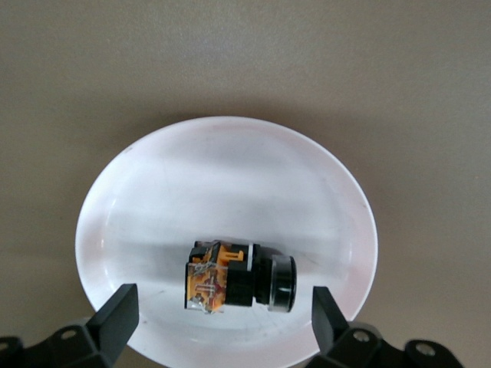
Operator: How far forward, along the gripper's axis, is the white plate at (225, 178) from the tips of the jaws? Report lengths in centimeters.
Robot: That'd be 2.6cm.
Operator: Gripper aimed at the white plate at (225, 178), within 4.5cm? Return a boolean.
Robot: False
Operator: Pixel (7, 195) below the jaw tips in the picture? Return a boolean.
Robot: False.
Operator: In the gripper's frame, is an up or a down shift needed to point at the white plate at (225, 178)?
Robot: Shift up.
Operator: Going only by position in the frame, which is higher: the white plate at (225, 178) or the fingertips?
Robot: The white plate at (225, 178) is higher in the frame.
